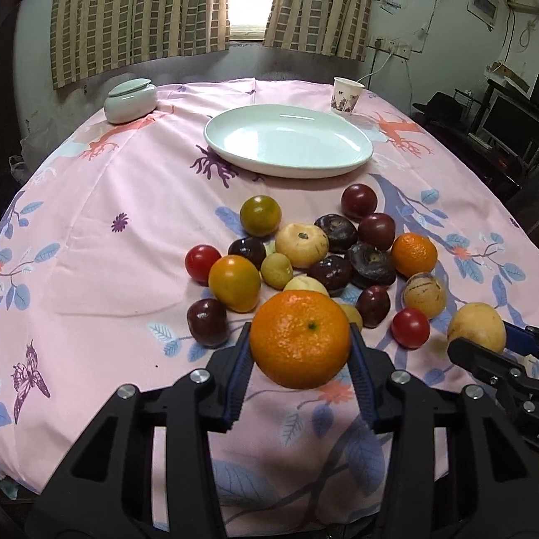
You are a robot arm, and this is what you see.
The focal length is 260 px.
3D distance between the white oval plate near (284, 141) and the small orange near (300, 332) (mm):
353
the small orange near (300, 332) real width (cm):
4
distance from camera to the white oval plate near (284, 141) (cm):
37
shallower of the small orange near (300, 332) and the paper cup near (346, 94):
small orange
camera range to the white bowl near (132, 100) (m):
0.38
